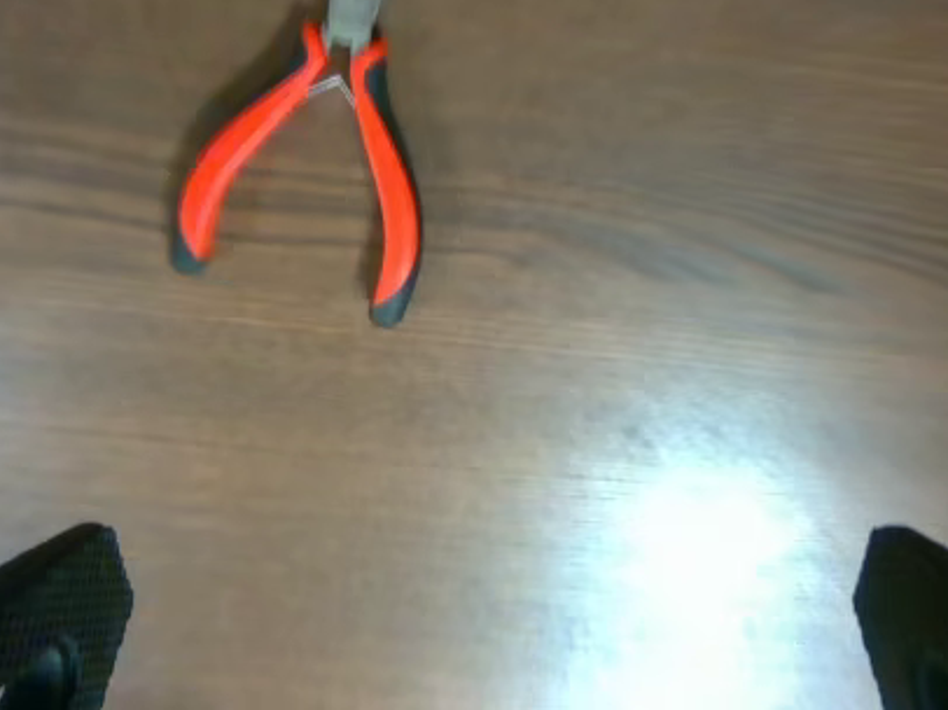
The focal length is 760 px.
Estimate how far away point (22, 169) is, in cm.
22.4
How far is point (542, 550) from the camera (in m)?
0.270
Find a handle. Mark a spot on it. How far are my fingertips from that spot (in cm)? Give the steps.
Where the fingertips would meet: pixel (486, 565), depth ~ 9.5 cm
Handle: pixel (248, 129), depth ~ 21.0 cm
Forward = object depth - fingertip depth = 21.0 - 9.5 = 11.5 cm
Right of the fingertips ~ -6.6 cm
Down from the fingertips ~ -7.8 cm
Straight-line distance = sqrt(forward**2 + right**2 + down**2) = sqrt(11.5**2 + (-6.6)**2 + (-7.8)**2) = 15.4 cm
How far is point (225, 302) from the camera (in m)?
0.238
